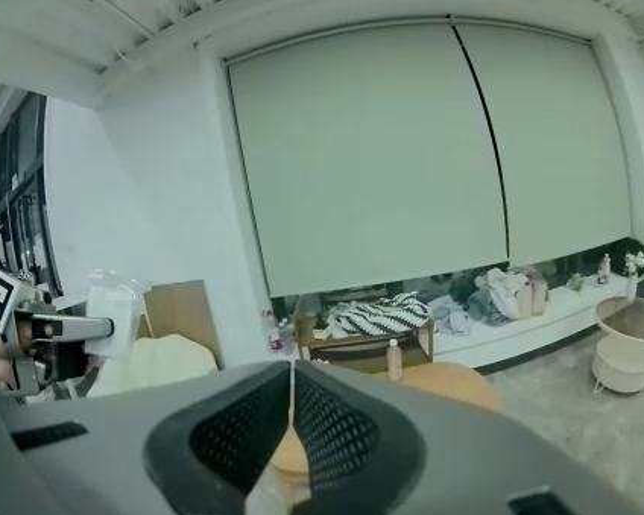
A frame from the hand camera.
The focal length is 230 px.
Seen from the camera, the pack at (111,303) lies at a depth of 23 centimeters.
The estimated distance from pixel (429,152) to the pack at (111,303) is 169 centimeters.
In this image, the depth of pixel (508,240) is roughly 144 centimeters.
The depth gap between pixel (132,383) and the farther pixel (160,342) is 25 centimeters.
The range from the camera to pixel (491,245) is 145 centimeters.
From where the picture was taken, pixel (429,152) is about 138 centimeters away.
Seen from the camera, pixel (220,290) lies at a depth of 145 centimeters.
